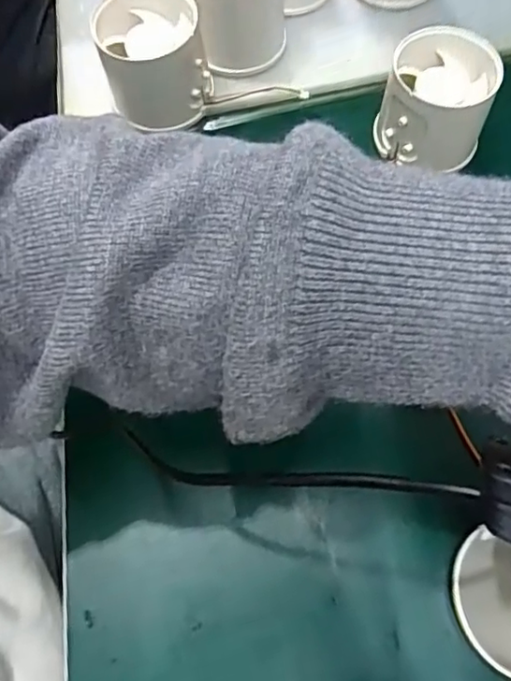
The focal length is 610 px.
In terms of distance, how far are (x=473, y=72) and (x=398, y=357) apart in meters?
0.204

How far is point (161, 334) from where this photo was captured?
6.13 inches

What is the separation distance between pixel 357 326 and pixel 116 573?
167 millimetres

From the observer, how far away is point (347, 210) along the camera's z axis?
141mm

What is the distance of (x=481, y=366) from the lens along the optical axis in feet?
0.468

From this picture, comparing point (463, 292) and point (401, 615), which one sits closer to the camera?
point (463, 292)

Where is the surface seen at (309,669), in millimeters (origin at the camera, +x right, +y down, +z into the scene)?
(20, 121, 241)

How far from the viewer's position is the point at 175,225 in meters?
0.144

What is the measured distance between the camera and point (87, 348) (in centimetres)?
15.1

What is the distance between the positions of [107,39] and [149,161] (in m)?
0.178

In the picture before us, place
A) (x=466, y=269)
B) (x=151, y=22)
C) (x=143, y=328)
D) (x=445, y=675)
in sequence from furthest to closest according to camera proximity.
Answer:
(x=151, y=22) > (x=445, y=675) > (x=143, y=328) > (x=466, y=269)

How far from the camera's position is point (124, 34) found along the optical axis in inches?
11.57

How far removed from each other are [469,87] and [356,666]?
0.847 ft

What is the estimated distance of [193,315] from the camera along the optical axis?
149 millimetres

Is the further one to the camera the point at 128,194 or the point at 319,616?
the point at 319,616

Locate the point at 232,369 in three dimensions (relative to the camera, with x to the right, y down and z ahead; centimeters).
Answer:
(-0.6, 0.7, 15.1)

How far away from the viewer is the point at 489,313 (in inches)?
5.26

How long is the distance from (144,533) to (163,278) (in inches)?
5.71

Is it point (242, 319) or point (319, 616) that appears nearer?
point (242, 319)

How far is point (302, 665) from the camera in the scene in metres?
0.242

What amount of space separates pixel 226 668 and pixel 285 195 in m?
0.189

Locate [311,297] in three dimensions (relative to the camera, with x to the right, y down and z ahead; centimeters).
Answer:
(1.3, -1.0, 14.0)

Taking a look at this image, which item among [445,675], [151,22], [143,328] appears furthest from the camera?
[151,22]
